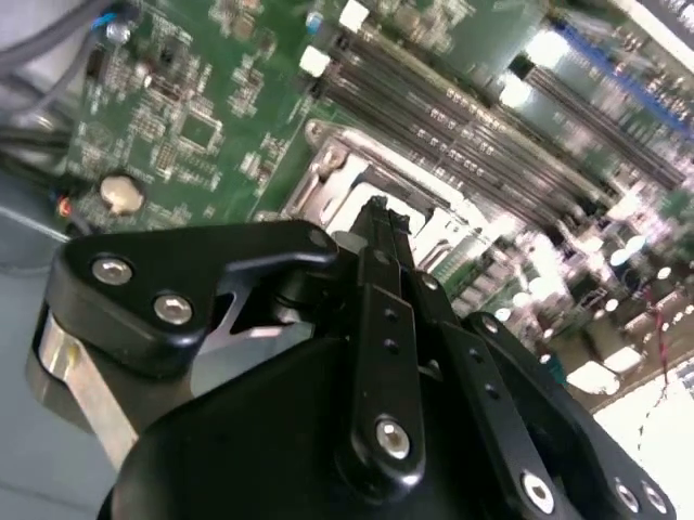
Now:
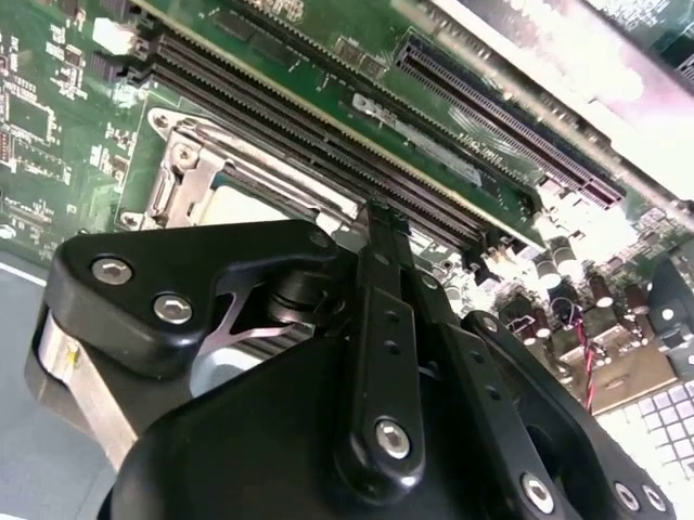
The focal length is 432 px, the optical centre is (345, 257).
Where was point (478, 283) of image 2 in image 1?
[566, 258]
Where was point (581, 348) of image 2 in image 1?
[645, 315]
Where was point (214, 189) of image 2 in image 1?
[353, 187]
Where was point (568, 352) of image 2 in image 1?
[632, 320]
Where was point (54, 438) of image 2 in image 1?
hidden
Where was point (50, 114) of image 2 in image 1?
[218, 126]
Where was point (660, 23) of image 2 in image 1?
out of view
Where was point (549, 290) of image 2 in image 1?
[617, 266]
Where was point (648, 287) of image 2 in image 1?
out of view
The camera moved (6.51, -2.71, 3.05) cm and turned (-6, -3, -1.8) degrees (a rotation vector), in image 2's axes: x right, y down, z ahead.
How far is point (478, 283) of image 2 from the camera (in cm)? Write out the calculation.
Match in image 1: (566, 258)
Lens distortion: small
Without the rotation = (566, 258) rotated by (6, 3, 1.8) degrees = (597, 220)
Disparity in x = 597 − 478 = 119 px
Pixels from centre = 597 − 345 = 252 px
Depth = (focal length × move right − pixels from centre × move ahead) / disparity = (432 × 6.51 − 252 × 3.05) / 119 = (2812.32 − 768.6) / 119 = 2043.72 / 119 = 17.2 cm
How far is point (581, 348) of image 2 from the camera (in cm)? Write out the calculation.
Match in image 1: (645, 315)
Lens distortion: small
Without the rotation = (645, 315) rotated by (6, 3, 1.8) degrees = (675, 281)
Disparity in x = 675 − 581 = 94 px
Pixels from centre = 675 − 345 = 330 px
Depth = (focal length × move right − pixels from centre × move ahead) / disparity = (432 × 6.51 − 330 × 3.05) / 94 = (2812.32 − 1006.5) / 94 = 1805.82 / 94 = 19.2 cm
